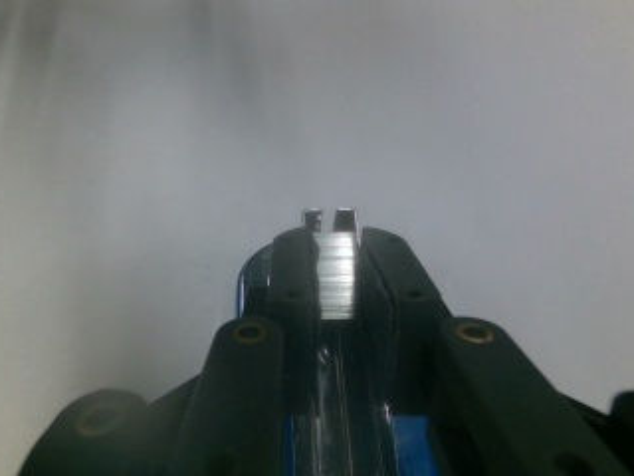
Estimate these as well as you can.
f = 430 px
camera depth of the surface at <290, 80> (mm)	199
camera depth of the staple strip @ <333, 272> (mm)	96
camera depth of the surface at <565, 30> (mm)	221
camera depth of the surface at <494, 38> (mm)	217
